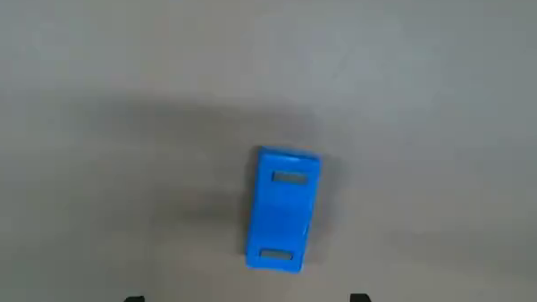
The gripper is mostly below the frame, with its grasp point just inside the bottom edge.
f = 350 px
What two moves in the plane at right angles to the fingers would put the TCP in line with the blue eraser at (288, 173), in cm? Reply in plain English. Move 2cm to the right and 4cm up.
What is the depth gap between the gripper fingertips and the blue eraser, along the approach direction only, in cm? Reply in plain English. 14cm.
